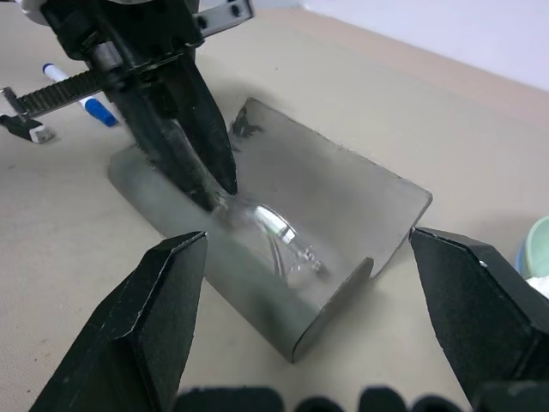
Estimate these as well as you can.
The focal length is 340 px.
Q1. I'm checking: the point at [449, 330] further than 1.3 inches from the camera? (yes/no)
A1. yes

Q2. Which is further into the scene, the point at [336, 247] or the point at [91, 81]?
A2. point at [336, 247]

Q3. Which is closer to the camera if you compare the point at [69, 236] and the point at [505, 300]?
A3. point at [505, 300]

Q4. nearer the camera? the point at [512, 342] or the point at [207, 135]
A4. point at [512, 342]

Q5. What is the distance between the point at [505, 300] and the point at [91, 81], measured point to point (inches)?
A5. 6.3

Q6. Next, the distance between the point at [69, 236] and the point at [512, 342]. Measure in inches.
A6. 9.0

